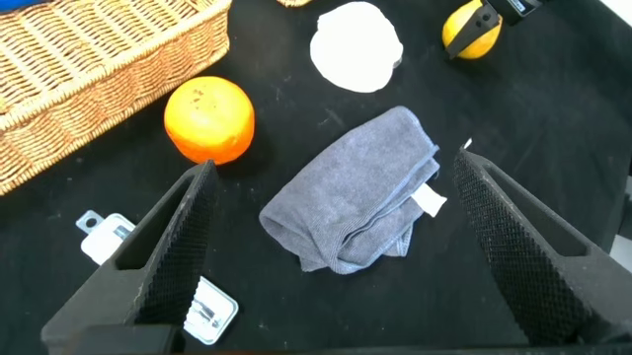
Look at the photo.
[request] How far is the small white tag at pixel x=427, y=197 from where the picture was taken? A rough figure will do.
[reply] I'd estimate 12 inches.
[request] Would a ruler show the grey towel as wider than 9 inches?
[reply] no
[request] What's the 3D distance the orange at pixel x=209, y=111 to the small white tag at pixel x=427, y=197? A rough figure will do.
[reply] Roughly 8 inches in a straight line.
